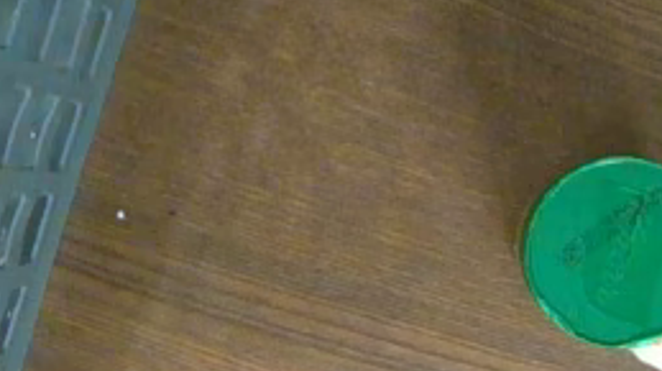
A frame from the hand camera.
What depth does the camera see pixel (594, 203) at?
a: 522 mm b: 274 mm
b
Does pixel (215, 280) lie beyond 700 mm of the camera?
a: No b: Yes
a
Can you tell how far pixel (338, 264) is from the camera?
a: 751 mm b: 371 mm
b
Depth to pixel (512, 142), please.
a: 1709 mm b: 783 mm c: 165 mm d: 359 mm
d
